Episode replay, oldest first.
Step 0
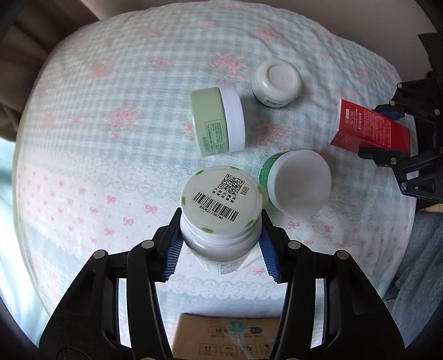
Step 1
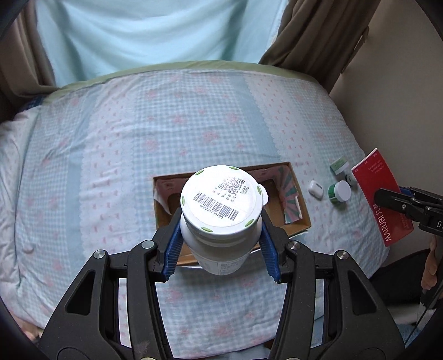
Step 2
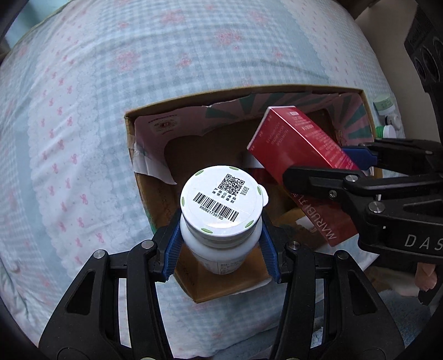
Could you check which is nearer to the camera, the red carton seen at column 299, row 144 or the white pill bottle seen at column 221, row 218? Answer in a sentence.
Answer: When the red carton seen at column 299, row 144 and the white pill bottle seen at column 221, row 218 are compared by distance to the camera, the closer is the white pill bottle.
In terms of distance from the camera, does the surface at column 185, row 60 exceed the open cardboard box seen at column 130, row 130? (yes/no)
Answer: Yes.
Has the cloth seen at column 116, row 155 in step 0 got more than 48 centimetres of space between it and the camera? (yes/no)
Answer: No.
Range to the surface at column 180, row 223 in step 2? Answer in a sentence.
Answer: The surface at column 180, row 223 in step 2 sits 9.5 centimetres from the camera.
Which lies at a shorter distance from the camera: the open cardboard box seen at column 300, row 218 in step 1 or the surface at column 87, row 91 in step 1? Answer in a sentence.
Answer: Measured from the camera, the closer of the open cardboard box seen at column 300, row 218 in step 1 and the surface at column 87, row 91 in step 1 is the open cardboard box seen at column 300, row 218 in step 1.
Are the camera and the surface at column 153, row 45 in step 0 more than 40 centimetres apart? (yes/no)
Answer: No.
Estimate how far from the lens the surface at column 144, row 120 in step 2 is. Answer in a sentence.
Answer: The camera depth at the surface at column 144, row 120 in step 2 is 12.4 centimetres.
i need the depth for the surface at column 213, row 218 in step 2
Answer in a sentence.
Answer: The photo places the surface at column 213, row 218 in step 2 at a depth of 6.8 centimetres.
